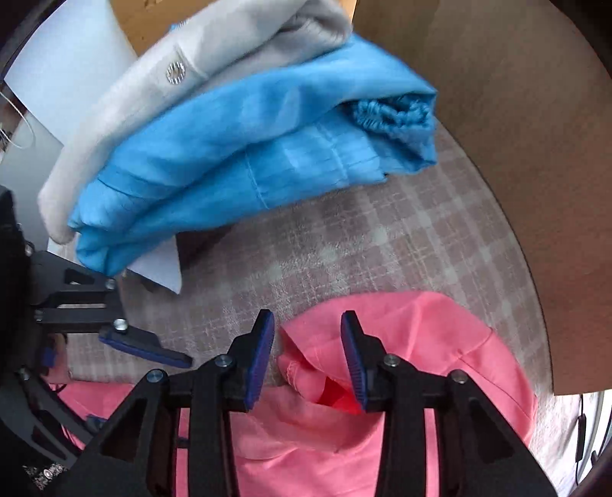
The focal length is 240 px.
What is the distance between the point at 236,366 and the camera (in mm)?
77

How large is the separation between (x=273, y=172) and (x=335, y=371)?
106 millimetres

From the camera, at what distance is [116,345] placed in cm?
9.7

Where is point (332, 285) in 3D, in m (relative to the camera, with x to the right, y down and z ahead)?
(0.017, 0.019, 0.154)

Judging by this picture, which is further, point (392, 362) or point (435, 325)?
point (435, 325)

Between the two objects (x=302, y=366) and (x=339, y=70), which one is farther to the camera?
(x=302, y=366)

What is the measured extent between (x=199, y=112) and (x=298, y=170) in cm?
4.6

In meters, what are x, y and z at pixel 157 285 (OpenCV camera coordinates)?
(-0.126, 0.026, 0.169)

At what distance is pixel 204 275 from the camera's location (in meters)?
0.167

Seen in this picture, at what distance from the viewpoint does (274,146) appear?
87 mm

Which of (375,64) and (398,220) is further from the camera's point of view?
(398,220)

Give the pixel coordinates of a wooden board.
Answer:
[516,134]

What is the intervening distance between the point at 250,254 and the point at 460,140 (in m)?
0.226

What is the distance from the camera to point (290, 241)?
0.167 metres

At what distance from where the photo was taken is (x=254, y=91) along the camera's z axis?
7.0 cm

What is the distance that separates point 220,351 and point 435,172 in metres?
0.223

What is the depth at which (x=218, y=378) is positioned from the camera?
67 millimetres

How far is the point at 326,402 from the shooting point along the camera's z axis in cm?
12.4
